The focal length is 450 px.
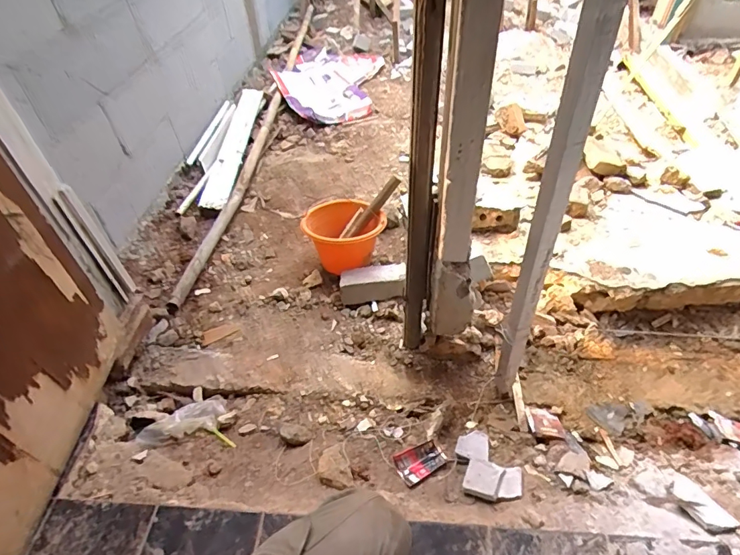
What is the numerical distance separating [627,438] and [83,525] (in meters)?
1.13

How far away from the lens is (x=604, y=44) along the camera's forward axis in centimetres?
53.4

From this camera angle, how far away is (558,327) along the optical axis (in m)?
1.21

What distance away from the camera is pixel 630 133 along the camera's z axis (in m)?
2.04

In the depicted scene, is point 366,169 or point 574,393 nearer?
point 574,393

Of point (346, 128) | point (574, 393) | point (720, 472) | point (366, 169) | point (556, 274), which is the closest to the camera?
point (720, 472)

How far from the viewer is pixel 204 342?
1262mm

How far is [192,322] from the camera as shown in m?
1.31

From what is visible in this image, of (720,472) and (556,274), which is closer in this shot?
(720,472)

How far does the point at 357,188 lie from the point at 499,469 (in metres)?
1.14

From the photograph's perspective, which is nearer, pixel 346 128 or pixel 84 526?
pixel 84 526

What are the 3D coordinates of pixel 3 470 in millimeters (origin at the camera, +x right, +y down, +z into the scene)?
(-598, 315, 732)

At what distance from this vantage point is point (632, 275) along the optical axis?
1.18 m

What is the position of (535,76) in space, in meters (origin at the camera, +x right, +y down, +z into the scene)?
(0.947, -1.146, 2.562)

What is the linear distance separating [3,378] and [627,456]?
47.97 inches

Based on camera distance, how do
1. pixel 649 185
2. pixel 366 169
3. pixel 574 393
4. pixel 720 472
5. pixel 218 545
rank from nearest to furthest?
pixel 218 545 < pixel 720 472 < pixel 574 393 < pixel 649 185 < pixel 366 169

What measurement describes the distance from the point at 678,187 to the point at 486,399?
106.8cm

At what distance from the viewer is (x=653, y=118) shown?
2109 mm

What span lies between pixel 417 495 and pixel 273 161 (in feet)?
4.89

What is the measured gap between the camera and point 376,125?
6.993 feet

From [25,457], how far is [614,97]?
2.65m

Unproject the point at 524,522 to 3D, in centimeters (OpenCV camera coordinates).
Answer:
(28.5, 45.2, 82.7)

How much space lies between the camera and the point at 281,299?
1.34 metres
